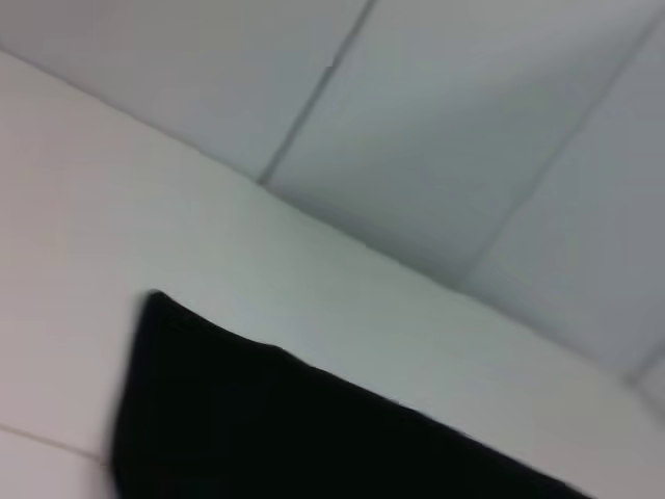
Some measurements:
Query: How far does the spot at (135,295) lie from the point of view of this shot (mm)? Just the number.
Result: 444
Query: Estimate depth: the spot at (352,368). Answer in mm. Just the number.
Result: 540
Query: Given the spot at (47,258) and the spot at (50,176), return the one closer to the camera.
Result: spot at (47,258)
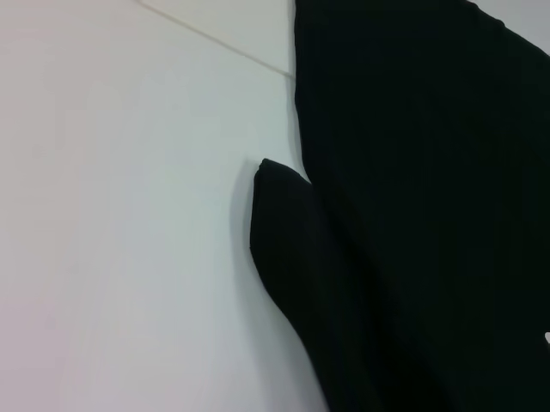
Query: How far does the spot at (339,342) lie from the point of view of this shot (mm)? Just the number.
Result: 223
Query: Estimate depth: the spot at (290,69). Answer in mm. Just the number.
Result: 339
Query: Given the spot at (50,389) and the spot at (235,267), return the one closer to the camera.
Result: spot at (50,389)
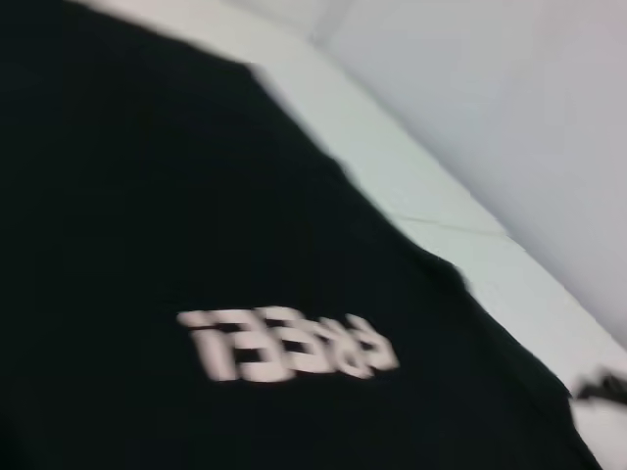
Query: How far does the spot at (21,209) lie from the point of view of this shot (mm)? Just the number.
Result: 325
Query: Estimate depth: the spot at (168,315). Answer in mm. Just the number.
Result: 328
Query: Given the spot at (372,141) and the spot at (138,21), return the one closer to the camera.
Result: spot at (138,21)
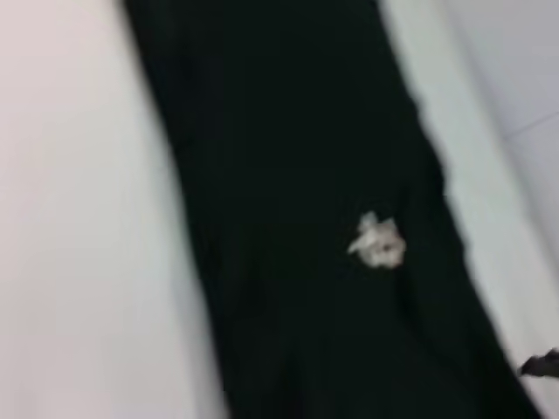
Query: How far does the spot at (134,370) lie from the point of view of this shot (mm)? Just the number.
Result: 233
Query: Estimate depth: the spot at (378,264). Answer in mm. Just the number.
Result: 446
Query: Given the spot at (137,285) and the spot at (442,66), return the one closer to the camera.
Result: spot at (137,285)
